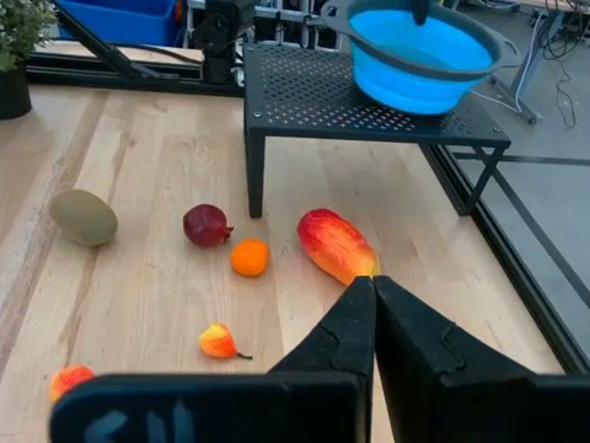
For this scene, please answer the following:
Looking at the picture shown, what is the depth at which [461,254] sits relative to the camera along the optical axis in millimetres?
511

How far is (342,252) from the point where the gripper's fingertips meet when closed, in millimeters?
323

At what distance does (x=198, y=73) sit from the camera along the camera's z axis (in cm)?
73.3

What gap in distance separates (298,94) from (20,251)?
34.6 cm

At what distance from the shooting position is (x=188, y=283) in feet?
1.421

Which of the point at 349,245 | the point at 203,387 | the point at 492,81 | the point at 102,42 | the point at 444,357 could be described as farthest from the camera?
the point at 492,81

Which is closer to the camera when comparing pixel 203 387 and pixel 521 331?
pixel 203 387

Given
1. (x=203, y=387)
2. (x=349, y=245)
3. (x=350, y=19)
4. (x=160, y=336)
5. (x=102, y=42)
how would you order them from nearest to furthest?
(x=203, y=387) < (x=160, y=336) < (x=349, y=245) < (x=350, y=19) < (x=102, y=42)

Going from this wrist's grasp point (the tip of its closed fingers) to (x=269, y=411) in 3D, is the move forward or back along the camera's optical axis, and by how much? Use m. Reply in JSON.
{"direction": "back", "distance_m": 0.072}

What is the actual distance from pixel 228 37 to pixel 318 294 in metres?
0.450

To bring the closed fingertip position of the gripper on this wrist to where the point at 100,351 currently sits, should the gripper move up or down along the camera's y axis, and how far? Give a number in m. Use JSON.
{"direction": "down", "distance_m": 0.098}

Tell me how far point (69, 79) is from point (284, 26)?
5.883 feet

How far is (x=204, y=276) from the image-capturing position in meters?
0.442

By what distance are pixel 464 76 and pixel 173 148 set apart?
405 mm

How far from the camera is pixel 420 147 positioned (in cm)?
68.6

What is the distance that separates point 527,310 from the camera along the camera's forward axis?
455 mm

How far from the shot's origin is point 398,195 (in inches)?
23.03

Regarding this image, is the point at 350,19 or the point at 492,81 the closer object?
the point at 350,19

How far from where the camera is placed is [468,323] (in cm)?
43.5

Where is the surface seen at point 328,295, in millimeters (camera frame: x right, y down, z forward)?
(39, 83, 441)

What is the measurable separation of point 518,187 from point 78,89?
2.198 meters

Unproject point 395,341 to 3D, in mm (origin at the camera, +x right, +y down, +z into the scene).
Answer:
(20, 24, 76)

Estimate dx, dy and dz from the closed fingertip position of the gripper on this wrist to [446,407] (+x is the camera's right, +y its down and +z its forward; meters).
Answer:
(0.000, 0.006, -0.056)

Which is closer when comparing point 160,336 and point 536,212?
point 160,336

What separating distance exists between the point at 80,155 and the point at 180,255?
0.227 metres

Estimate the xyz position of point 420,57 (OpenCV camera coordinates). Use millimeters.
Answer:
(178, -232, 546)

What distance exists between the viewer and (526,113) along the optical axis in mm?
2809
